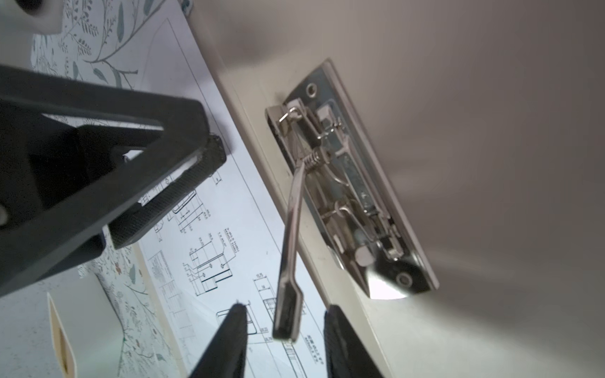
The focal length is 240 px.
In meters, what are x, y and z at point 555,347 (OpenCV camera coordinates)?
(0.084, 0.049, 0.087)

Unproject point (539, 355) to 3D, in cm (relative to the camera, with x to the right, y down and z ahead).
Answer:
(8.1, 5.4, 9.0)

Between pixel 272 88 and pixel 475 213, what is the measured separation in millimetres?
102

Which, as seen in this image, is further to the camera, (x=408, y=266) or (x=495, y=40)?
(x=408, y=266)

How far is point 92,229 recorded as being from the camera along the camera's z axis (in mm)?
70

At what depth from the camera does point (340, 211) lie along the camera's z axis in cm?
11.6

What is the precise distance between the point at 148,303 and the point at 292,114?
0.297 meters

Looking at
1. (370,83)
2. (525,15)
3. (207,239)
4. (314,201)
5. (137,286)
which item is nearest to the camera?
(525,15)

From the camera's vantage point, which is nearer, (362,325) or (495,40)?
(495,40)

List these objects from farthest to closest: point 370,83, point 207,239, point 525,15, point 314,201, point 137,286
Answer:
point 137,286, point 207,239, point 314,201, point 370,83, point 525,15

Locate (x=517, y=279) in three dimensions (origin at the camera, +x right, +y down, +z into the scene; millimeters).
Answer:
(73, 29, 88)

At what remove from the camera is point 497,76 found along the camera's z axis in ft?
0.260

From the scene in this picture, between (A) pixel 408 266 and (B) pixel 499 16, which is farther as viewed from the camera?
(A) pixel 408 266

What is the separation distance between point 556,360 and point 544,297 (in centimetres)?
2.1

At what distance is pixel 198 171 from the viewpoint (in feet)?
0.428

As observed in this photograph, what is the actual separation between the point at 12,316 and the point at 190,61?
649 millimetres

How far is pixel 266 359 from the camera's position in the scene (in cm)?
17.4

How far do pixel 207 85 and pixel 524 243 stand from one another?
170mm

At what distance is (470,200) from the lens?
90mm

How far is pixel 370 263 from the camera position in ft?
0.371

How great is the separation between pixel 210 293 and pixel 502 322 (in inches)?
7.27

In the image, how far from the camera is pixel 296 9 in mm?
108

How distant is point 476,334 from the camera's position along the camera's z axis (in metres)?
0.098
